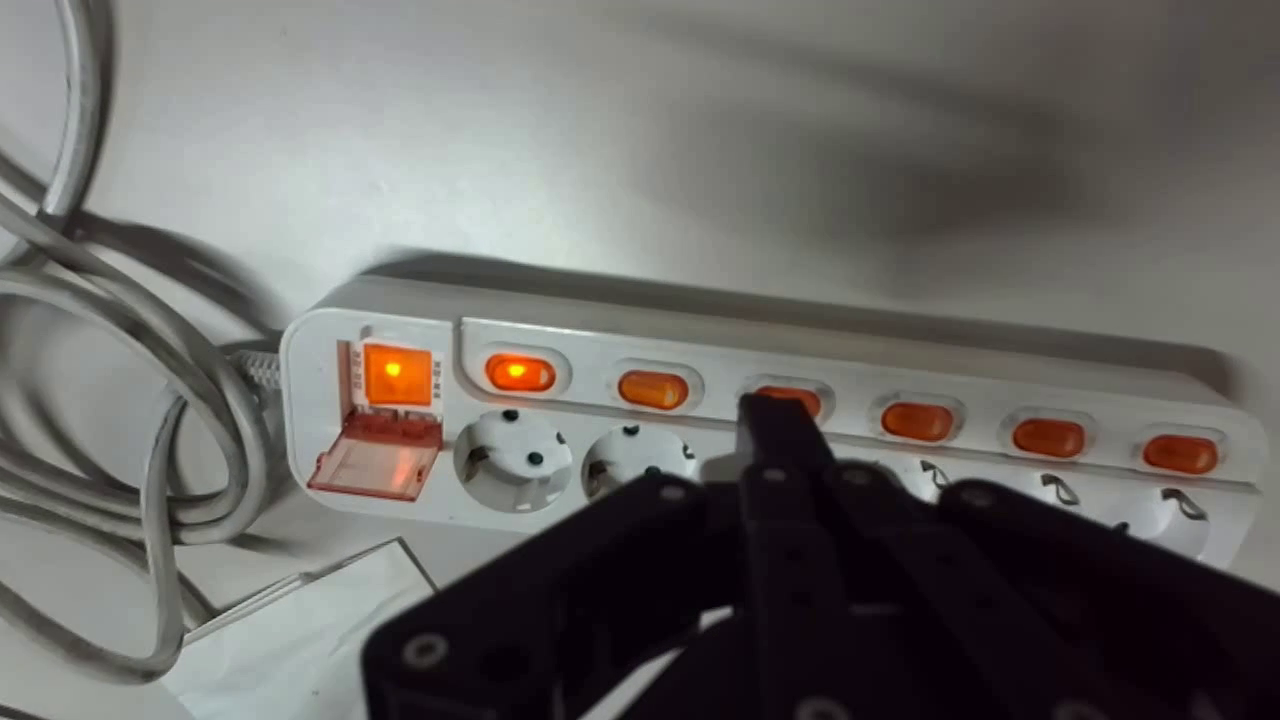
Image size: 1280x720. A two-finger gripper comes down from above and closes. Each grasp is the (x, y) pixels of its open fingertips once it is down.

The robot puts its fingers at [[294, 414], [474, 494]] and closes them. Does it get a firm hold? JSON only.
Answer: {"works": true}

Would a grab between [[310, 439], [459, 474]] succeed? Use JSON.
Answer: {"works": true}

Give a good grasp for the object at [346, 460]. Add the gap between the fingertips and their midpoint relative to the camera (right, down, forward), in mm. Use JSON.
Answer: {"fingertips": [[276, 426], [491, 488]], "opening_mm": 70, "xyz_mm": [-83, 30, 234]}

